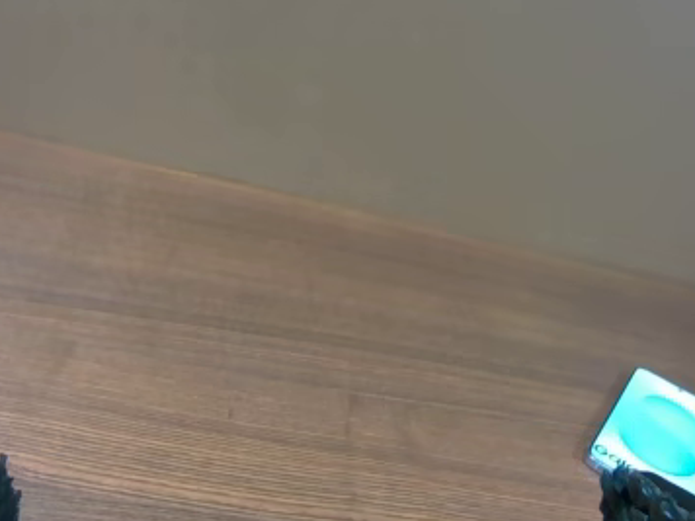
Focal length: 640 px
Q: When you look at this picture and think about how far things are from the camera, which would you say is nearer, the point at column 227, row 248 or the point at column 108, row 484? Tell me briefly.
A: The point at column 108, row 484 is closer.
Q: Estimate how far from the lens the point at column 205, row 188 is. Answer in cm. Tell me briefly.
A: I'd say 60.3 cm.
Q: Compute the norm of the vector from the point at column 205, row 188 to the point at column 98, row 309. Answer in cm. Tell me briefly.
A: My estimate is 22.9 cm.
